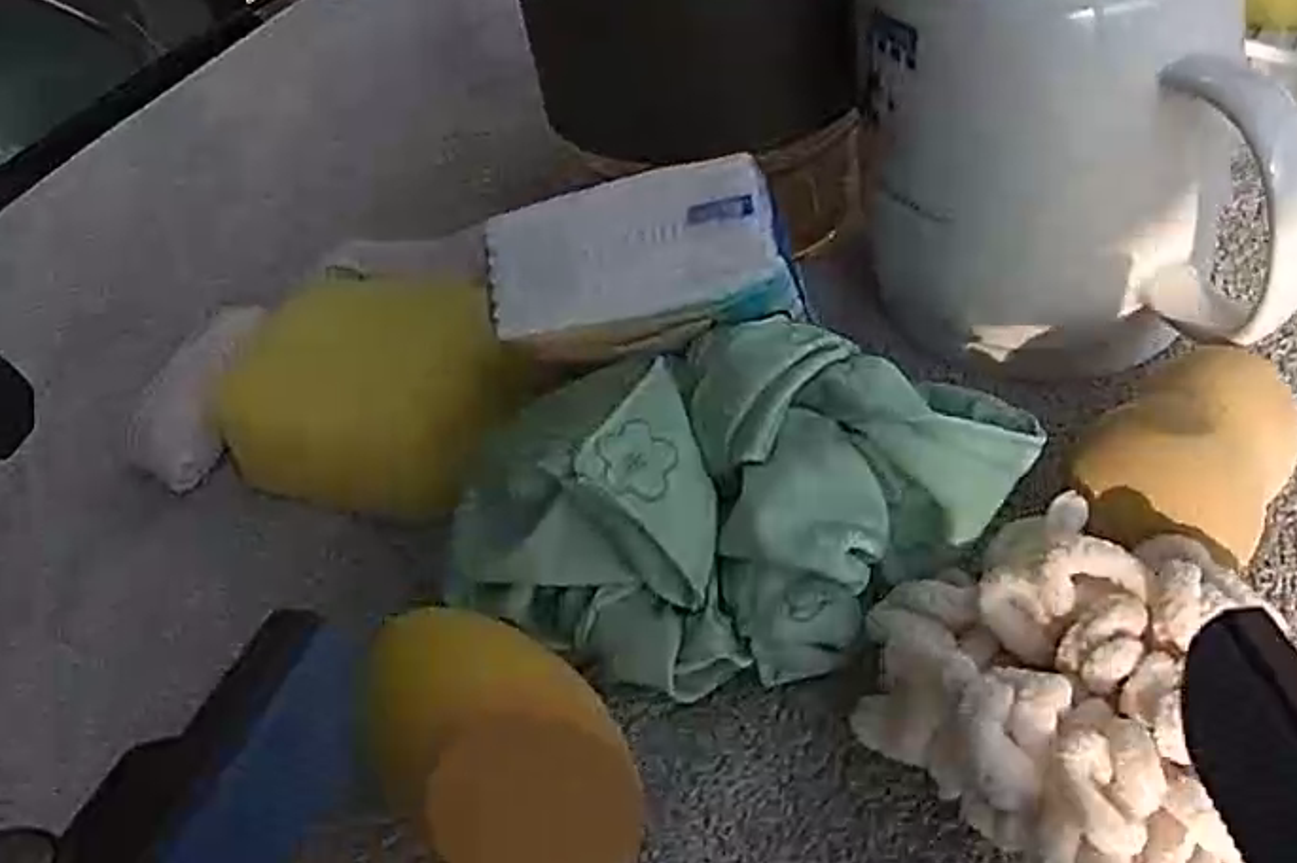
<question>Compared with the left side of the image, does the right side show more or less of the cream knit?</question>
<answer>More.</answer>
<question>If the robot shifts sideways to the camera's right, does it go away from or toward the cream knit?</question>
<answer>Toward.</answer>
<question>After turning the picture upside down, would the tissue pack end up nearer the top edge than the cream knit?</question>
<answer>No.</answer>
